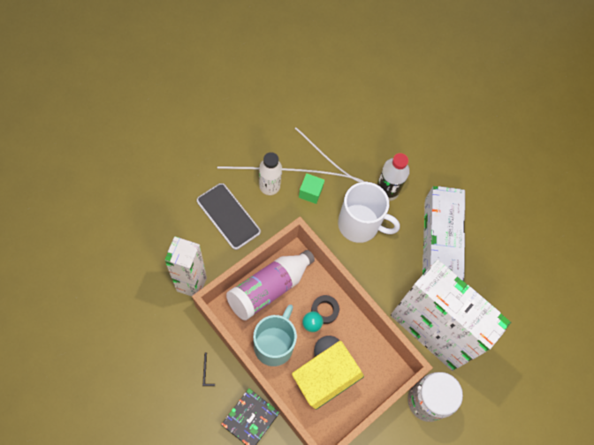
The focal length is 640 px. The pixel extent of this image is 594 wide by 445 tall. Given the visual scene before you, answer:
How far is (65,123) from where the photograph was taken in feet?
4.578

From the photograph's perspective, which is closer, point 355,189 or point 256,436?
point 256,436

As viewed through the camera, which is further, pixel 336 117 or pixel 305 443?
pixel 336 117

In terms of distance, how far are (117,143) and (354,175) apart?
1.692 ft

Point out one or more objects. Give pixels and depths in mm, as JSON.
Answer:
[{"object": "mug", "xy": [367, 209], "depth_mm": 1358}, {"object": "box", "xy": [186, 266], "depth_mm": 1089}]

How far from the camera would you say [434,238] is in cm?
127.1

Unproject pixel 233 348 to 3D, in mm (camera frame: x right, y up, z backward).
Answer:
(-114, -227, -1159)

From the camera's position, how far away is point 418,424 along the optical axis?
1.201m

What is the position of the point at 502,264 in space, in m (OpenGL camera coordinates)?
(0.429, -0.088, -1.334)

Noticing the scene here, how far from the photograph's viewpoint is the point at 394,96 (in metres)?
1.475

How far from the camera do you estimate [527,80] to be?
1.515 meters

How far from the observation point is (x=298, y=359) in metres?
1.230

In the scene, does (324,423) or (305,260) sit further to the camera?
(305,260)

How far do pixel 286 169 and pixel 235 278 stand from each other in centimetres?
27.7

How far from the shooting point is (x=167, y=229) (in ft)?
4.323

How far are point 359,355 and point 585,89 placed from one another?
0.851m

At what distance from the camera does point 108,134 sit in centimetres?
139.1

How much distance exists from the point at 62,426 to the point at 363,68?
988 mm
